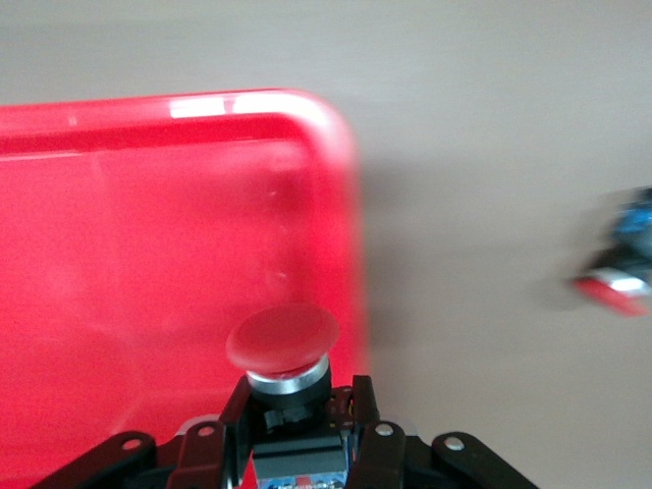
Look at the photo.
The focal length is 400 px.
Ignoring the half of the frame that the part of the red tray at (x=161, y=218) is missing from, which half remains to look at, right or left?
left
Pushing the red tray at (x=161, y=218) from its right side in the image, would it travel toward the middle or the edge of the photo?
the edge
